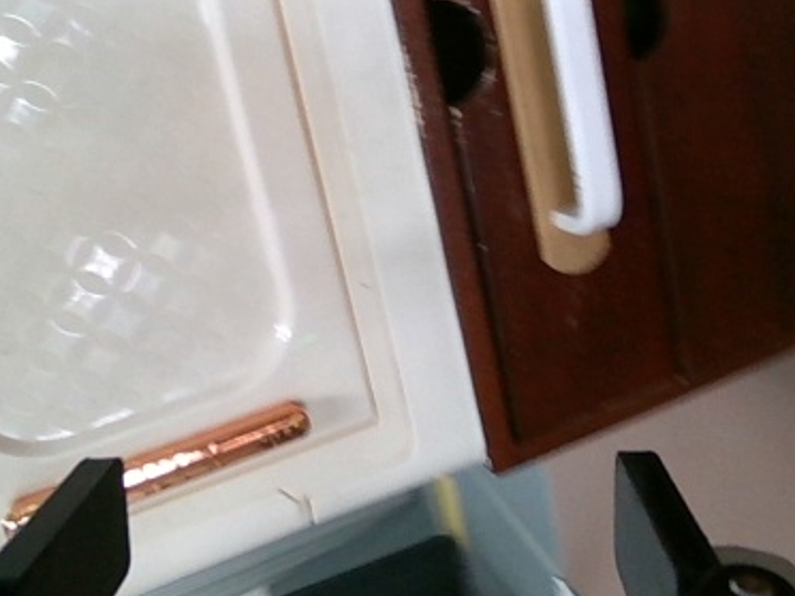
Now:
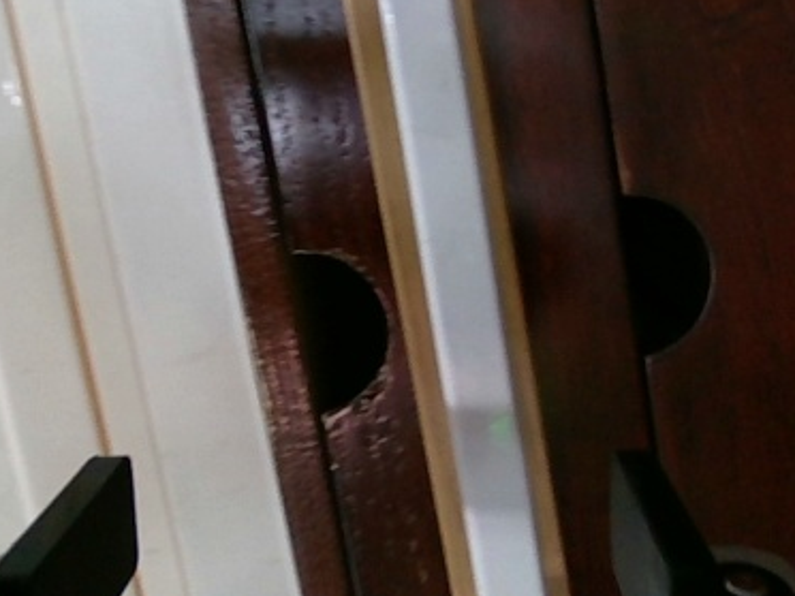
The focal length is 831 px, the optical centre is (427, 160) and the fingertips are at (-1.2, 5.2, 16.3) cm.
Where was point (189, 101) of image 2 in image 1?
out of view
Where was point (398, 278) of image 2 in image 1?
[500, 10]
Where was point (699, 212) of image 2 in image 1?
out of view
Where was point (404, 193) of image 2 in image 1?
out of view
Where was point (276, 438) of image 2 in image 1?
[422, 128]
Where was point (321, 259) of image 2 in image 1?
[444, 3]
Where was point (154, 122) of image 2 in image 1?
out of view
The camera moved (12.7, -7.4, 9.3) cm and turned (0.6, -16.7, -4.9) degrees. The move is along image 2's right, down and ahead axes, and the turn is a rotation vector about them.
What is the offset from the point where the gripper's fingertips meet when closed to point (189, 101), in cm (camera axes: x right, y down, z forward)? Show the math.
In image 1: out of view, so can't triangulate
Depth by eye ~ 19.7 cm
Right of the camera = (x - centre x) * depth / focal length = (189 - 427) * 19.7 / 831 = -5.6 cm
Down from the camera = (y - centre y) * depth / focal length = (101 - 160) * 19.7 / 831 = -1.4 cm
From the fingertips = (right, down, depth) - fingertips = (-5.6, -1.4, 19.7) - (-1.2, 5.2, 16.3) = (-4.4, -6.6, 3.4) cm
If I closed now, would that point be between the fingertips? no
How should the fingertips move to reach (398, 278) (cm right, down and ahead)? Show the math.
In image 1: (500, 10)
Lens distortion: small
With the camera's turn undone = (500, 10) rotated by (-0.6, 16.7, 4.9) degrees = (771, 26)
Disparity in x = 771 - 398 = 373 px
Pixels from centre = 771 - 427 = 344 px
Depth = (focal length * move right - pixels from centre * move ahead) / disparity = (831 * 12.7 - 344 * 9.3) / 373 = (10553.7 - 3199.2) / 373 = 7354.5 / 373 = 19.7 cm
Right of the camera = (x - centre x) * depth / focal length = (398 - 427) * 19.7 / 831 = -0.7 cm
Down from the camera = (y - centre y) * depth / focal length = (278 - 160) * 19.7 / 831 = 2.8 cm
From the fingertips = (right, down, depth) - fingertips = (-0.7, 2.8, 19.7) - (-1.2, 5.2, 16.3) = (0.5, -2.4, 3.4) cm
If I closed now, would that point be between the fingertips? no
